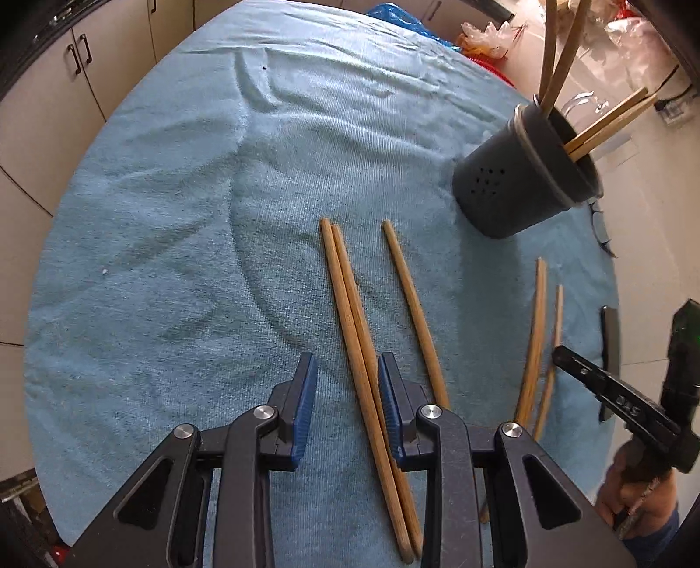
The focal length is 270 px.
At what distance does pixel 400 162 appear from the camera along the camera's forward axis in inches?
7.16

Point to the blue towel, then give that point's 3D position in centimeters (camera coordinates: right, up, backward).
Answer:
(175, 218), at (-9.9, 4.2, -12.7)

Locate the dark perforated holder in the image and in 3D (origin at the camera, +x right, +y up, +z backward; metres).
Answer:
(516, 183), at (0.108, 0.069, -0.138)

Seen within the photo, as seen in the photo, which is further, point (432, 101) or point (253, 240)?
point (432, 101)

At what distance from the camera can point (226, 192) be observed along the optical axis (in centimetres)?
13.9

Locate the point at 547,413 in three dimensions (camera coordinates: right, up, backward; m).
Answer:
(0.182, -0.112, -0.177)

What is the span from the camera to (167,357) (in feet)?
0.368

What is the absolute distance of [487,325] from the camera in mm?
174

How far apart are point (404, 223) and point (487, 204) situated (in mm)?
65

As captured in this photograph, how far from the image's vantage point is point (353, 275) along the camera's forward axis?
0.492 feet

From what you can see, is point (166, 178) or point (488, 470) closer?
point (488, 470)

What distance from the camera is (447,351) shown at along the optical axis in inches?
6.27

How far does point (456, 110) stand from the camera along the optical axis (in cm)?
22.9

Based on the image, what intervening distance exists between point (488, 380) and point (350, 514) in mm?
128

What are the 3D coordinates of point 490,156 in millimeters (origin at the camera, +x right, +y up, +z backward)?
(97, 93, -149)

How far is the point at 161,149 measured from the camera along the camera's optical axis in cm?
13.0

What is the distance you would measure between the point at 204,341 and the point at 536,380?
240 millimetres

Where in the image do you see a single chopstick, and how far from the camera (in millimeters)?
(409,297), 156 millimeters

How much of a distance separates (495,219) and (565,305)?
0.475 ft

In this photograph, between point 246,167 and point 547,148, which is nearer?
point 547,148
